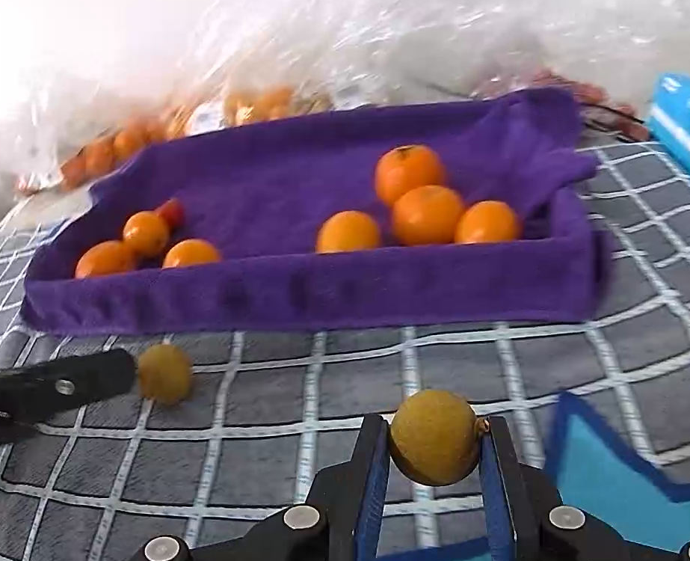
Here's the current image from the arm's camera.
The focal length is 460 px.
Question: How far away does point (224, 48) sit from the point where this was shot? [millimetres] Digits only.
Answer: 445

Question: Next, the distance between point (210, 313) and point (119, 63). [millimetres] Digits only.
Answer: 493

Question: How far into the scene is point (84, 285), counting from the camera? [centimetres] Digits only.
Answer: 23.1

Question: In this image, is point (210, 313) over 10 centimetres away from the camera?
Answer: Yes.

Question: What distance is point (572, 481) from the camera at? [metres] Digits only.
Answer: 0.134

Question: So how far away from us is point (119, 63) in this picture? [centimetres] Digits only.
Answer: 52.1

